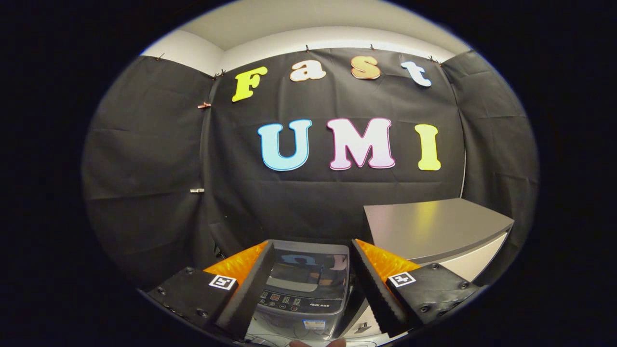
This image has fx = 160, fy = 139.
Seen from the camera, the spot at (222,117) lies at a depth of 89.3 cm.
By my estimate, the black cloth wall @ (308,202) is 84.1 cm from the camera.
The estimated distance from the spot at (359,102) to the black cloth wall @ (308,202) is 70.3 cm.
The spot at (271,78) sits 82.9 cm from the camera.
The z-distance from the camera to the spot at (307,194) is 83.9 cm.
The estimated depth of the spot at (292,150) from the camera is 83.6 cm.
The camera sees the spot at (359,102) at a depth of 76.6 cm.
